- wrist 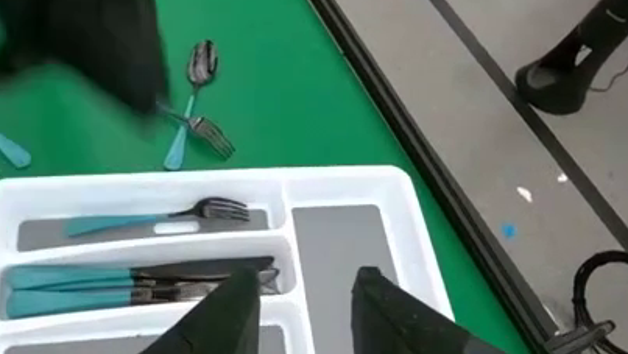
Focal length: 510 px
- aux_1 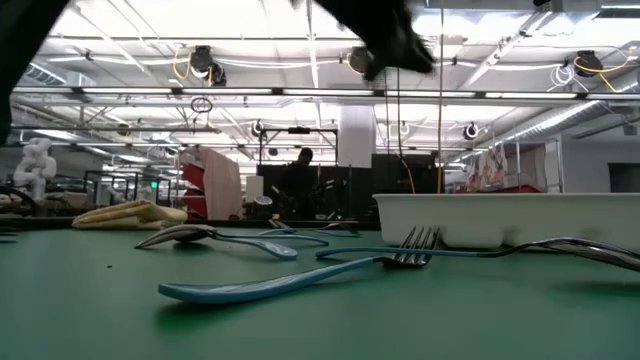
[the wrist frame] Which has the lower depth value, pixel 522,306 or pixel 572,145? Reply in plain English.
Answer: Of pixel 522,306 and pixel 572,145, the one in front from the camera's view is pixel 522,306.
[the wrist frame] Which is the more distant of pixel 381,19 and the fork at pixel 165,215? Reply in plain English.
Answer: Between the fork at pixel 165,215 and pixel 381,19, the one that lies farther from the camera is pixel 381,19.
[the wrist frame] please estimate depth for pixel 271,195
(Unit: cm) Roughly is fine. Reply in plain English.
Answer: Pixel 271,195 appears at a camera distance of 48 centimeters.
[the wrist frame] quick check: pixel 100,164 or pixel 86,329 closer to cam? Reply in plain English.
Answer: Of the two, pixel 100,164 and pixel 86,329, the one nearest the camera is pixel 86,329.
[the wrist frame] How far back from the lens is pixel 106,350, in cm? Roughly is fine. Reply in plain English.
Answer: The distance from the camera to pixel 106,350 is 39 centimeters.
